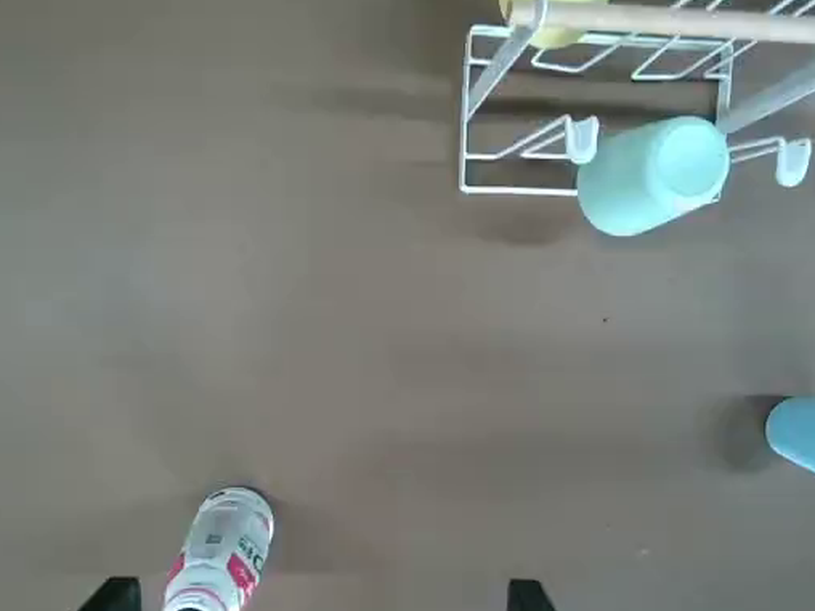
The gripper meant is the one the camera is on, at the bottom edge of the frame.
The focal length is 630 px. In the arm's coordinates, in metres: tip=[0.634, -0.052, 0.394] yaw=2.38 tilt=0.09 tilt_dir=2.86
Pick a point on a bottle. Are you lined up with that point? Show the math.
Bottle: pixel (217, 571)
Going straight down, the gripper lands at: (326, 404)
Gap right in the image ≈ -0.072 m
Gap up in the image ≈ -0.090 m
Image right, in the arm's axes = (cos(yaw), sin(yaw)) = (cos(2.38), sin(2.38)) = (-0.724, 0.690)
Image up, in the arm's axes = (-sin(yaw), cos(yaw)) = (-0.690, -0.724)
Move = gap right * image right + gap up * image up = -0.072 * (-0.724, 0.690) + (-0.090) * (-0.690, -0.724) = (0.114, 0.015) m
Target = tip + move = (0.634, -0.052) + (0.114, 0.015) = (0.748, -0.037) m
Length of the move = sqrt(0.114^2 + 0.015^2) = 0.115 m
Lined up (within 0.02 m)? 0.115 >= 0.02, so no
